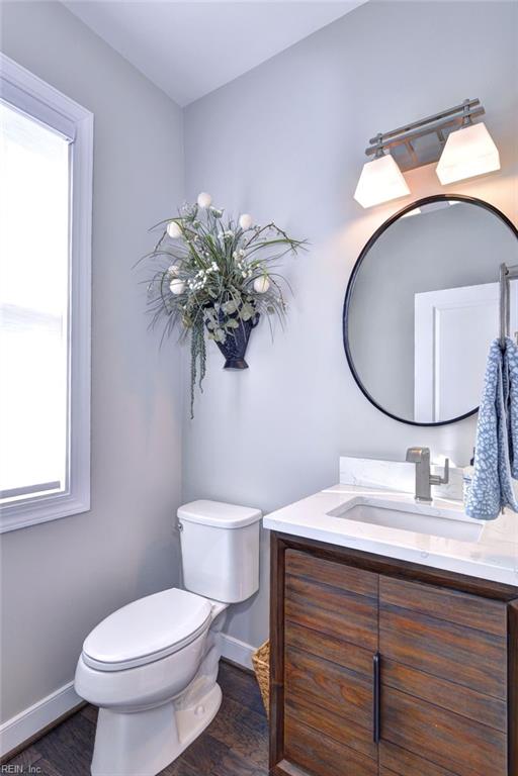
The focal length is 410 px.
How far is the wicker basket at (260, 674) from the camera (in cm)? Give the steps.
Opposite edges: (268, 641), (267, 717)
True size ≈ 28.2 cm
Size in pixels = √((268 − 267)² + (717 − 641)²) = 76 px
Depth = focal length × true size / size in pixels = 410 × 28.2 / 76 = 152.1 cm
